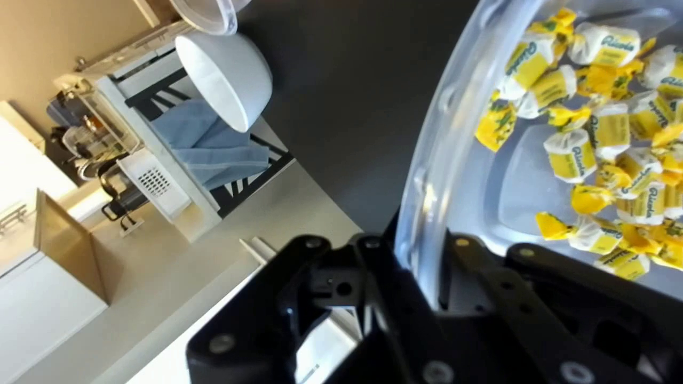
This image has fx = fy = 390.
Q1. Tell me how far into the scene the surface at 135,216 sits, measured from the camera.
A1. About 230.3 centimetres.

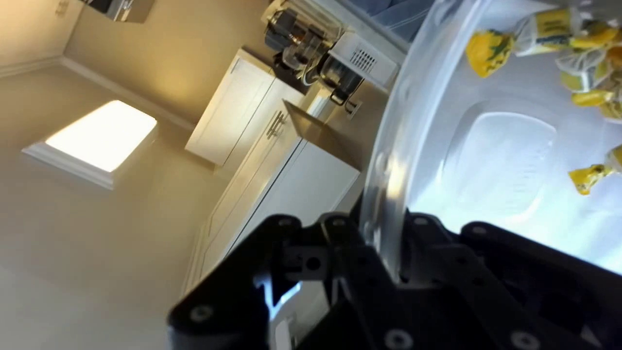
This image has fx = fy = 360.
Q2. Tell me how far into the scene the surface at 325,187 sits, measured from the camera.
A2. About 185.1 centimetres.

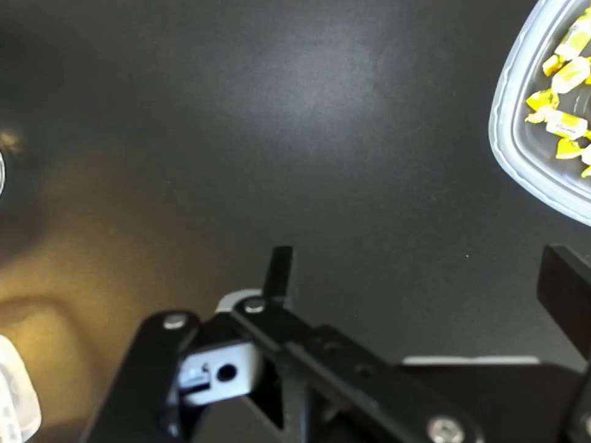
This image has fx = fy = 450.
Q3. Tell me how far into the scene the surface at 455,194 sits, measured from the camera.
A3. About 35.3 centimetres.

